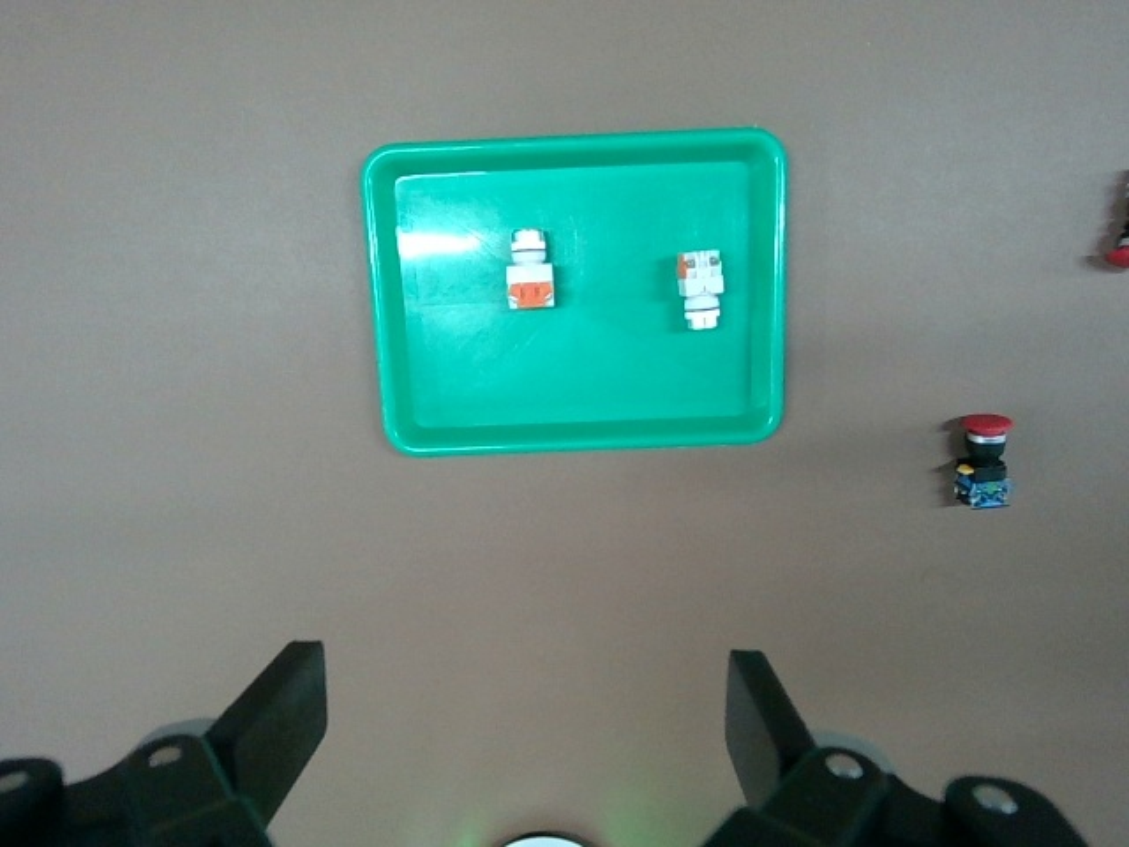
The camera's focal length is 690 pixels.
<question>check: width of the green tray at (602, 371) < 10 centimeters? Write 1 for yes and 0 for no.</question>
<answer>0</answer>
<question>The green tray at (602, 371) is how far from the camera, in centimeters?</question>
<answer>I'd say 59.1 centimeters.</answer>
